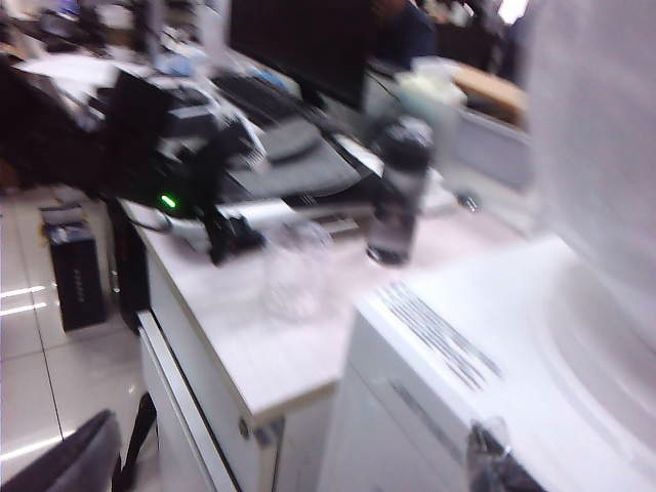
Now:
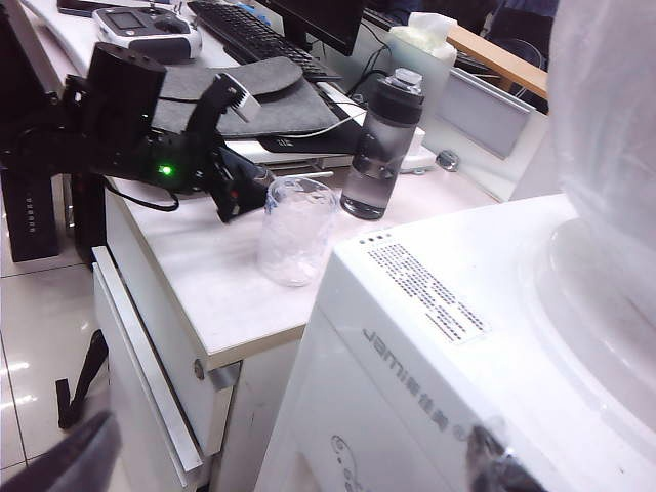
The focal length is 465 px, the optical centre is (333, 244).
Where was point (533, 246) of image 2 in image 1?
[547, 289]
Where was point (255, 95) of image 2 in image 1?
[278, 160]
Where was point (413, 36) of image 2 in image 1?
[421, 85]
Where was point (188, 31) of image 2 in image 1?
[212, 104]
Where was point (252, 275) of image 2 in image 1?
[288, 331]
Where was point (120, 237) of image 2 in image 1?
[164, 302]
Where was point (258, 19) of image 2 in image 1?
[277, 87]
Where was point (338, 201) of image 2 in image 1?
[364, 251]
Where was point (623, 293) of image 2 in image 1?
[633, 332]
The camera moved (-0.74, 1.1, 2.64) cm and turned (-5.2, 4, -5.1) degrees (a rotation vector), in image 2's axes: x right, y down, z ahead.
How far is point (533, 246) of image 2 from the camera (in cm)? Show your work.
Same point in image 1: (547, 289)
Lens distortion: small
With the camera's turn undone = (547, 289) rotated by (5.2, -4, 5.1) degrees = (505, 263)
Disparity in x = 505 - 533 = -28 px
Pixels from centre = 505 - 333 = 172 px
Depth = (focal length * move right - pixels from centre * move ahead) / disparity = (465 * (-0.74) - 172 * 2.64) / (-28) = (-344.1 - 454.08) / (-28) = -798.18 / (-28) = 28.5 cm
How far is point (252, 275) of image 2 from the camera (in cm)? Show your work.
Same point in image 1: (288, 331)
Lens distortion: small
With the camera's turn undone = (288, 331) rotated by (5.2, -4, 5.1) degrees = (250, 283)
Disparity in y = 283 - 275 = 8 px, too small to triangulate
Depth ~ 52.9 cm
